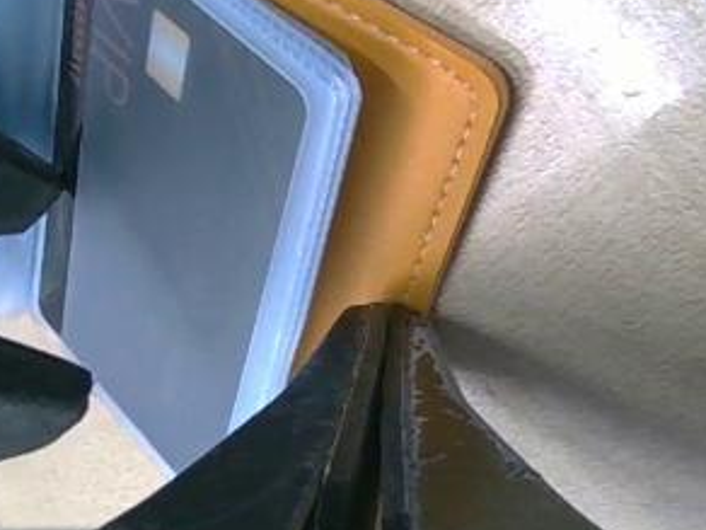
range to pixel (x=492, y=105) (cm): 12.6
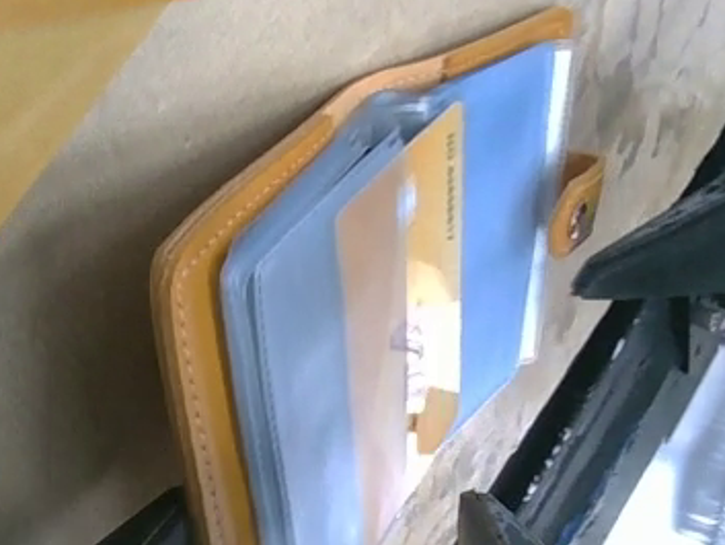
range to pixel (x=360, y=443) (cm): 17.0
